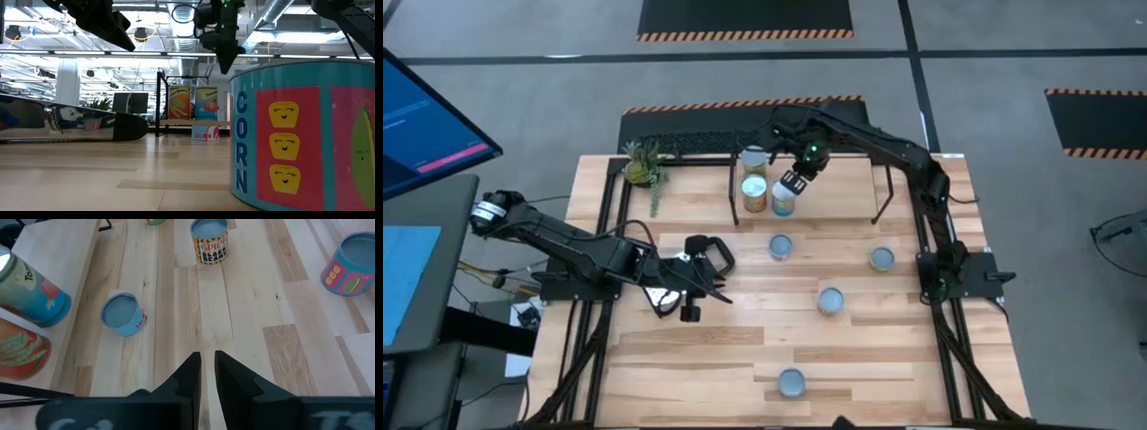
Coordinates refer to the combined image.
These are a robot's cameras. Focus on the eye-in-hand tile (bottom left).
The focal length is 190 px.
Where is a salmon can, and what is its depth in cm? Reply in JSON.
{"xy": [122, 315], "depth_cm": 30.7}
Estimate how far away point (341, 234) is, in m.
0.337
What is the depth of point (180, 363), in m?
0.280
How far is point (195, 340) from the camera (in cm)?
29.3
